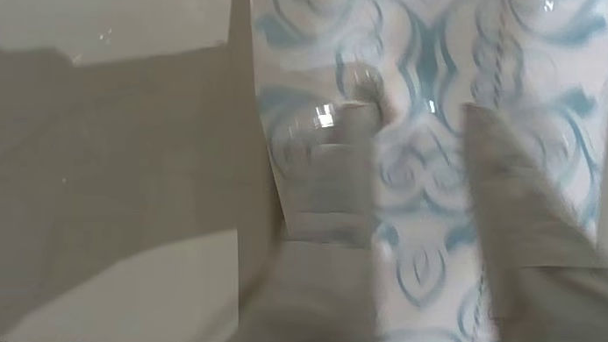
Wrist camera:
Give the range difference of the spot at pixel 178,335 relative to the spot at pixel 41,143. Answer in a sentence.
The spot at pixel 178,335 is farther by 7.3 centimetres.
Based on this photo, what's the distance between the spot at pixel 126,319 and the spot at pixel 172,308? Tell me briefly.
About 3.2 centimetres.
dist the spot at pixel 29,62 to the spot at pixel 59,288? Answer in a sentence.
I get 15.3 centimetres.
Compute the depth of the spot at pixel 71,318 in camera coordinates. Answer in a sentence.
Its depth is about 41.3 centimetres.
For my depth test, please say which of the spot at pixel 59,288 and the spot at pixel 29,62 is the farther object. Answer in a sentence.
The farther one is the spot at pixel 59,288.
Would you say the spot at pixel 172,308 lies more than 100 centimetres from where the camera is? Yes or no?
no
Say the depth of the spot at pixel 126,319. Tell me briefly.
Roughly 42.5 centimetres.
